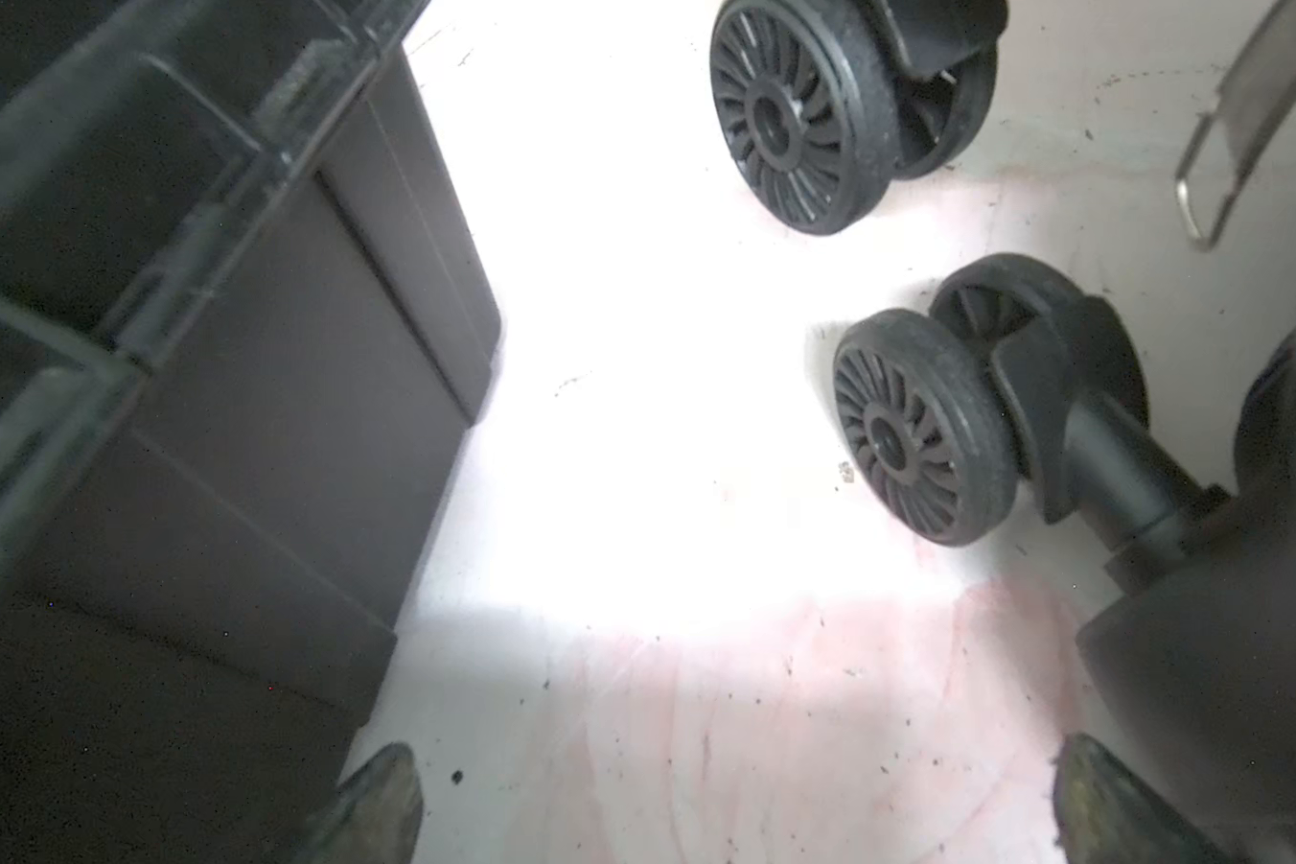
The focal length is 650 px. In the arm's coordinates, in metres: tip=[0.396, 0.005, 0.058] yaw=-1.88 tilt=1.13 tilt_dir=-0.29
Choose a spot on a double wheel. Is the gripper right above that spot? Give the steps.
Double wheel: at (926, 426)
Going straight down, the gripper lands at: (751, 822)
Error right in the picture ≈ 0.037 m
Error up in the picture ≈ 0.059 m
Picture right, in the arm's axes = (cos(yaw), sin(yaw)) = (cos(-1.88), sin(-1.88)) = (-0.304, -0.953)
Picture up, in the arm's axes = (-sin(yaw), cos(yaw)) = (0.953, -0.304)
Move = error right × picture right + error up × picture up = 0.037 × (-0.304, -0.953) + 0.059 × (0.953, -0.304) = (0.045, -0.053) m
New position = tip + move = (0.396, 0.005) + (0.045, -0.053) = (0.441, -0.048) m
Distance to move = √(0.045² + (-0.053)²) = 0.070 m
Lined up (within 0.02 m)? 0.070 ≥ 0.02, so no
